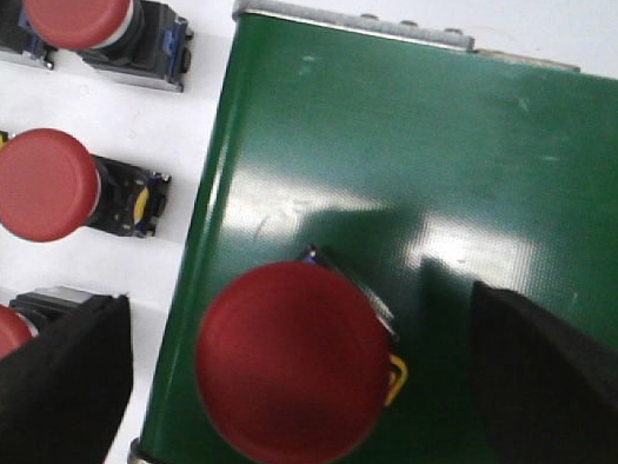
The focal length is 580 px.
Is the point at x=539, y=199 less than 40 centimeters out from the lens?
1: Yes
2: No
1
Work out how far the point at x=516, y=270 is from the point at x=180, y=463.
1: 12.2 centimeters
2: 20.5 centimeters
1
Now find how far the point at x=539, y=199 is from the point at x=393, y=98.
1: 8.2 centimeters
2: 5.5 centimeters
3: 3.6 centimeters
2
Verify: the point at x=516, y=270 has smaller depth from the camera than the point at x=598, y=459.
1: Yes
2: No
2
How far does the point at x=465, y=84 lie from the point of view of this shot?
1: 11.0 centimeters
2: 29.7 centimeters
3: 18.1 centimeters
4: 48.7 centimeters
3
